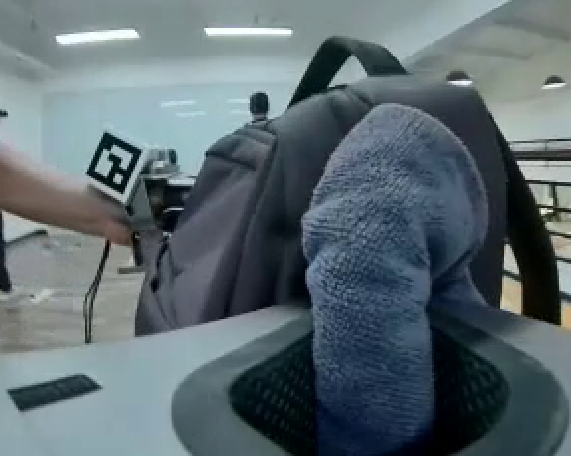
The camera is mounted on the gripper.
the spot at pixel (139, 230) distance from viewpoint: 35 cm
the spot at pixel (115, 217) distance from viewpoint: 34 cm
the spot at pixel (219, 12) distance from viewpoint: 427 cm
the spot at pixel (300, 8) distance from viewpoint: 425 cm
